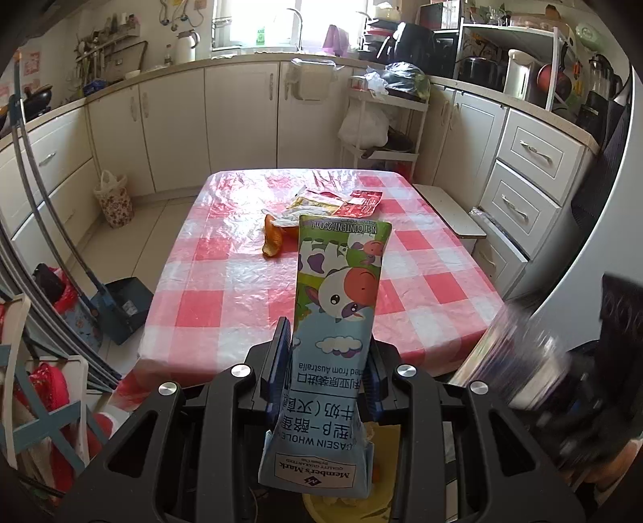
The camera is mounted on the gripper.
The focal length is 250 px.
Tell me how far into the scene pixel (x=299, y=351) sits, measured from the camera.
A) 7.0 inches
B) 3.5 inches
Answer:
B) 3.5 inches
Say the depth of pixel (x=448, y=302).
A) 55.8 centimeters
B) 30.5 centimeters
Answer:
B) 30.5 centimeters
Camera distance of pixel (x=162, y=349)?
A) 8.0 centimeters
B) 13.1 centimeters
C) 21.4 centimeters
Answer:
C) 21.4 centimeters
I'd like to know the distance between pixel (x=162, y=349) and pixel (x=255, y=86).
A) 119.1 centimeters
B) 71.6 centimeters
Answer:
A) 119.1 centimeters
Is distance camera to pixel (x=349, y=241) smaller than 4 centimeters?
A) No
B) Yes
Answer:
A) No
